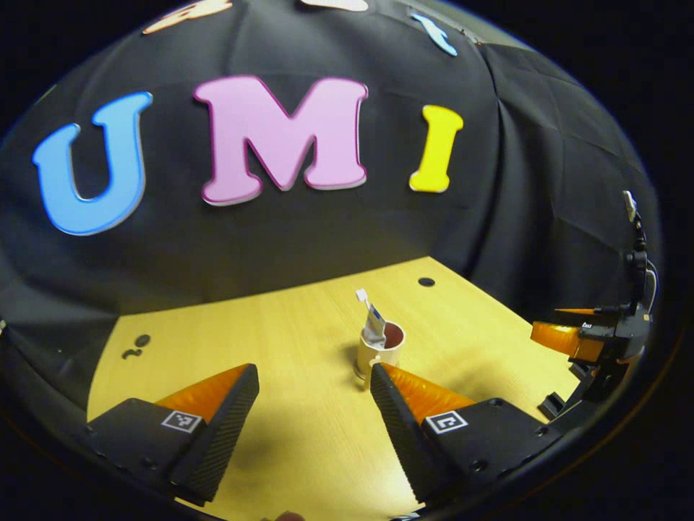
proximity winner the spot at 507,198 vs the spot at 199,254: spot at 199,254
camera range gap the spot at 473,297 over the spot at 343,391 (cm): 20.8
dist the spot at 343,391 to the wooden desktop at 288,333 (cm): 19.1
